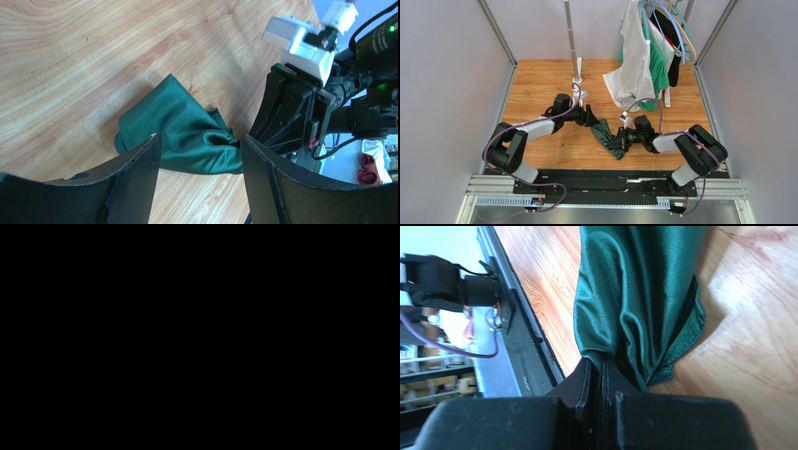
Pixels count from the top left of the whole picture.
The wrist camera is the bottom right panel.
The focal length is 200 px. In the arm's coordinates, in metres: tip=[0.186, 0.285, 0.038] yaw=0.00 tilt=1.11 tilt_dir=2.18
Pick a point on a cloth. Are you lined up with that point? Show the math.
Cloth: at (634, 287)
Where the gripper would land if lowered vertically: (622, 356)
Error right in the image ≈ 0.037 m
Error up in the image ≈ 0.048 m
Image right, in the arm's axes = (cos(yaw), sin(yaw)) = (cos(0.00), sin(0.00)) = (1.000, 0.000)
Image up, in the arm's axes = (-sin(yaw), cos(yaw)) = (0.000, 1.000)
Move = error right · image right + error up · image up = 0.037 · (1.000, 0.000) + 0.048 · (0.000, 1.000) = (0.037, 0.048) m
New position = tip + move = (0.186, 0.285) + (0.037, 0.048) = (0.223, 0.333) m
Distance to move = √(0.037² + 0.048²) = 0.061 m
Lined up (within 0.02 m)? 0.061 ≥ 0.02, so no
